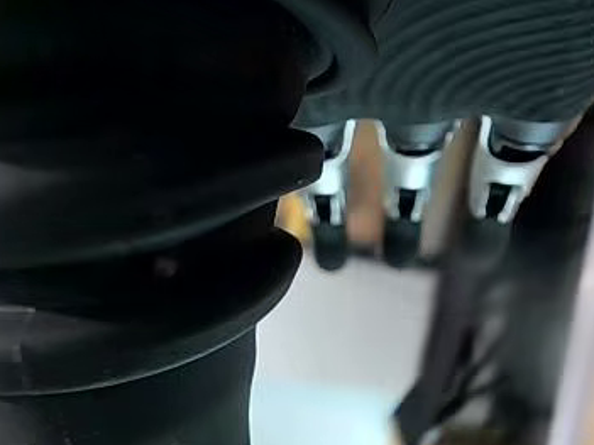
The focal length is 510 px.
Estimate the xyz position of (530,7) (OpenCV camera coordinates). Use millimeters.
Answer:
(32, -28, 73)

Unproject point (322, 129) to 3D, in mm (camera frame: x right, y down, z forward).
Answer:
(6, -22, 130)

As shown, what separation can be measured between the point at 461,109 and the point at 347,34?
0.138 feet

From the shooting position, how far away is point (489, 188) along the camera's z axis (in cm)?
14.6

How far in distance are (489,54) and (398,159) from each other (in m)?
0.067

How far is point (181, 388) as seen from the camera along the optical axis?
0.065 m

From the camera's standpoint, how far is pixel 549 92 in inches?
3.70

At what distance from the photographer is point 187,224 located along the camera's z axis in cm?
5.4

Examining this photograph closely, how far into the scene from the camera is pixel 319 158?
73mm

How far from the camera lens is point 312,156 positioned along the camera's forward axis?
0.069m

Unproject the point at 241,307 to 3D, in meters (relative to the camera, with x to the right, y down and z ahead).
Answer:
(-0.007, 0.010, 0.062)

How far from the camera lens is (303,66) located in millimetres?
68

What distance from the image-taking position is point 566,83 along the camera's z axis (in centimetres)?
9.2

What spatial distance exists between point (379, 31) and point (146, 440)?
0.210 ft

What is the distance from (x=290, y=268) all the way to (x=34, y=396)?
0.035 metres

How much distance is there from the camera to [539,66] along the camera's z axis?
0.086 metres

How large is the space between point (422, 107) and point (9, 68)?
0.072 metres
